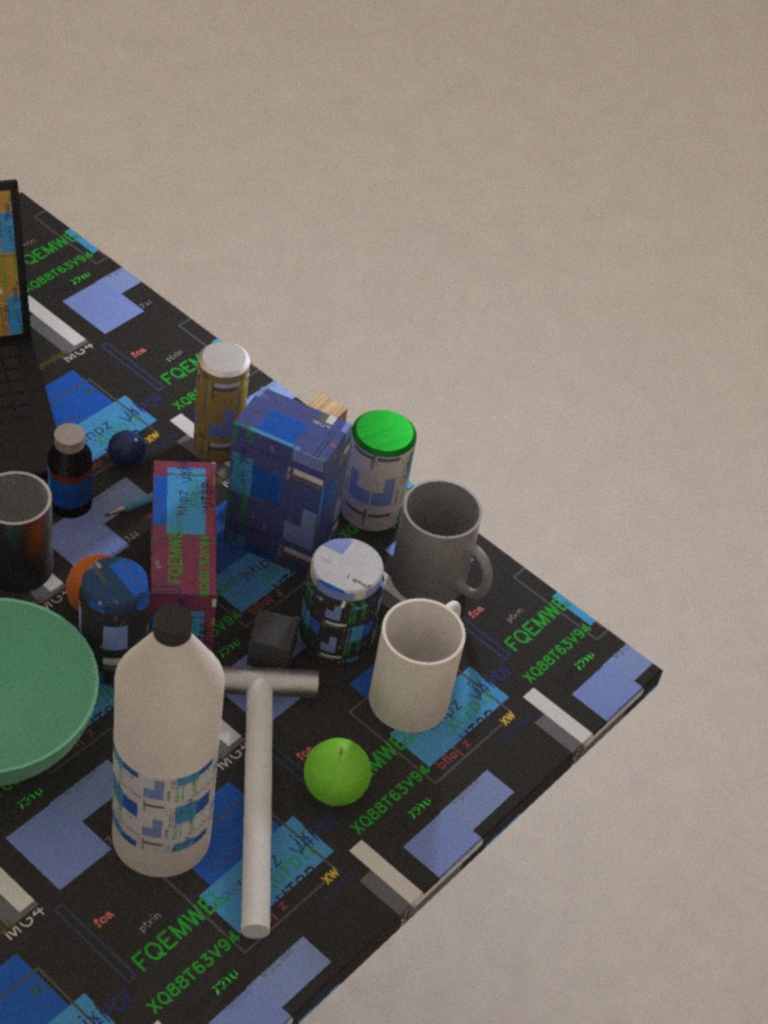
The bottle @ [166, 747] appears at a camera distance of 1.4m.
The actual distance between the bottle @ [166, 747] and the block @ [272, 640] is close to 0.3m.
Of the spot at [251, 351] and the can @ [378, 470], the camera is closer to the can @ [378, 470].
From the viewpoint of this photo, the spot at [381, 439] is 1.8m away.
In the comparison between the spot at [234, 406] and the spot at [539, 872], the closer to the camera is the spot at [234, 406].
